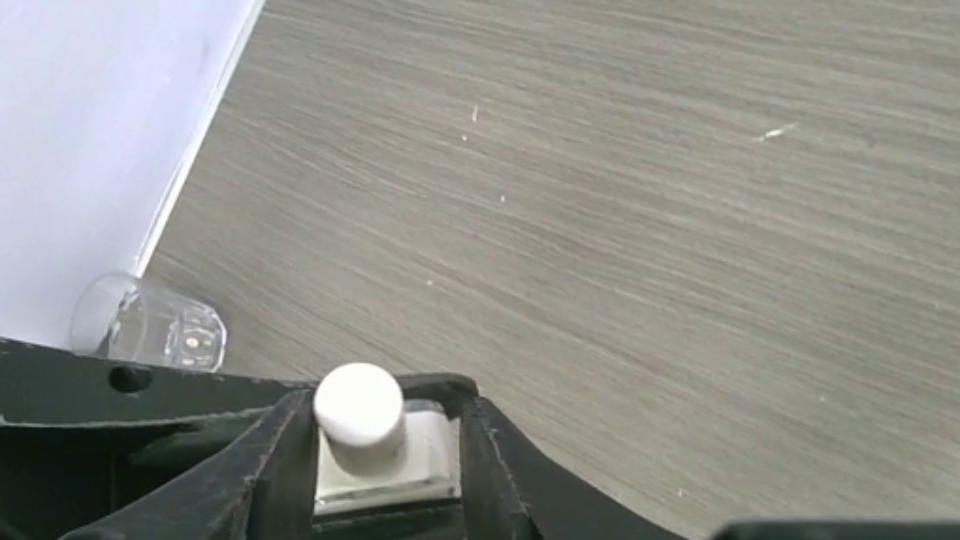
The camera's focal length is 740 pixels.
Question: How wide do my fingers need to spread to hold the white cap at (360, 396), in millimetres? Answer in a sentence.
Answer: The white cap at (360, 396) has a width of 17mm.

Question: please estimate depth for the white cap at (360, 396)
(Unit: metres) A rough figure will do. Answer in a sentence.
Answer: The range from the camera to the white cap at (360, 396) is 0.14m.

